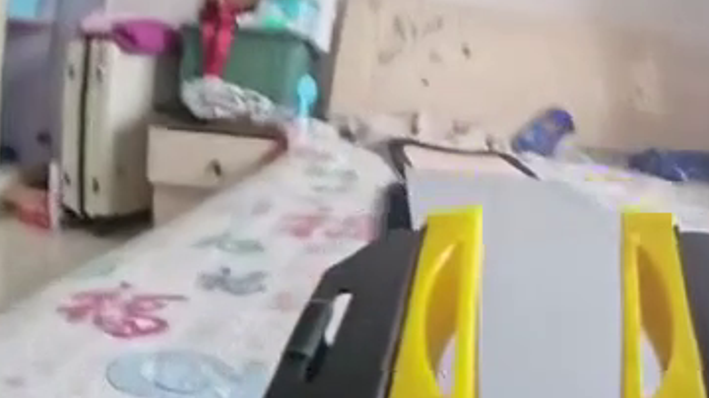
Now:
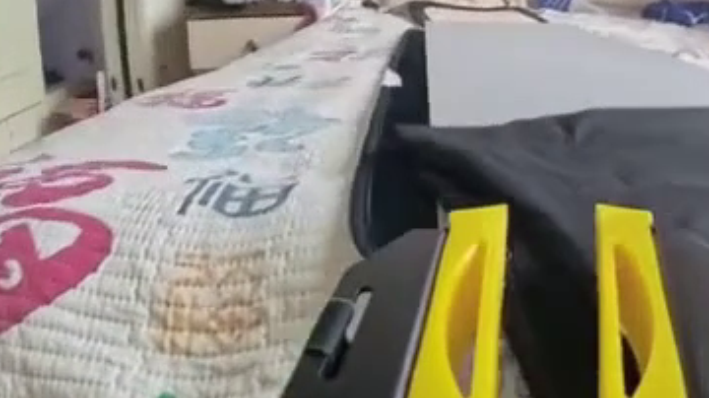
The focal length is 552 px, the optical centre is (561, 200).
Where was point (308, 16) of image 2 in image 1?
[279, 143]
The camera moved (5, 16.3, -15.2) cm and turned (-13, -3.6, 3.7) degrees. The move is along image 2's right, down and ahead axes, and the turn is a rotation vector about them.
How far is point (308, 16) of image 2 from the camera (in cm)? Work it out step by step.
Same point in image 1: (279, 143)
Lens distortion: too large to triangulate
Depth ≈ 205.7 cm
